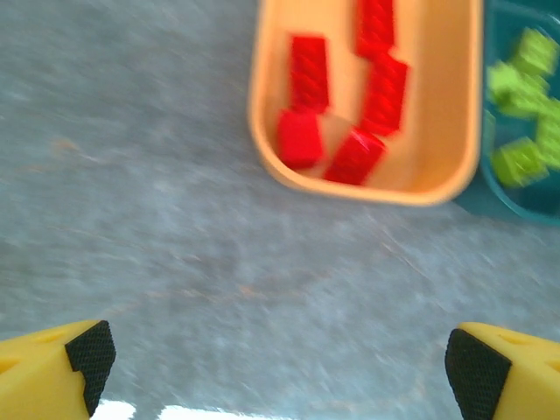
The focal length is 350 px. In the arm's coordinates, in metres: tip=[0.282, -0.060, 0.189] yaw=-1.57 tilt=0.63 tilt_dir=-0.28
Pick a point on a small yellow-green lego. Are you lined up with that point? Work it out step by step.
Small yellow-green lego: at (537, 52)
Spot straight below the gripper: (237, 290)
Offset right in the image: about 0.278 m
Offset up in the image: about 0.215 m
Image right, in the arm's axes = (cos(yaw), sin(yaw)) = (cos(-1.57), sin(-1.57)) = (0.001, -1.000)
Image up, in the arm's axes = (-sin(yaw), cos(yaw)) = (1.000, 0.001)
Move = offset right * image right + offset up * image up = 0.278 * (0.001, -1.000) + 0.215 * (1.000, 0.001) = (0.215, -0.278) m
New position = tip + move = (0.282, -0.060) + (0.215, -0.278) = (0.497, -0.338) m
Length of the move = sqrt(0.215^2 + (-0.278)^2) = 0.351 m
Lined up (within 0.02 m)? 0.351 >= 0.02, so no
